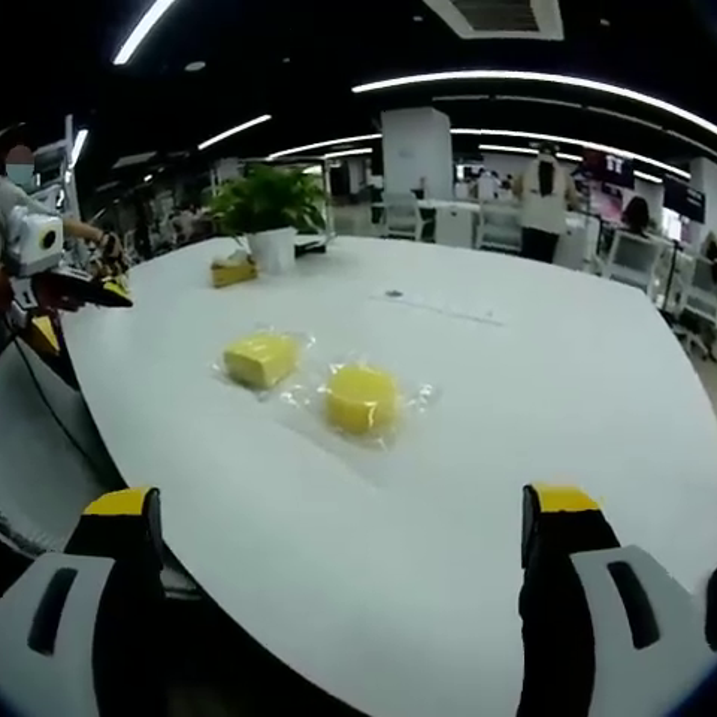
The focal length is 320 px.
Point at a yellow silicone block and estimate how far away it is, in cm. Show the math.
Location: (362, 392)
Edges: (326, 400), (396, 400)
Span in the image = 396 − 326 = 70 px
Physical span ≈ 7.3 cm
Depth = focal length × physical span ÷ span in the image = 320 × 7.3 ÷ 70 = 33.4 cm
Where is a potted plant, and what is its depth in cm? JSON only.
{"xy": [266, 205], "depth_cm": 78.7}
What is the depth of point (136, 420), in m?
0.357
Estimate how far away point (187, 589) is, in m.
0.176
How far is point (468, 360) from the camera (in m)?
0.423
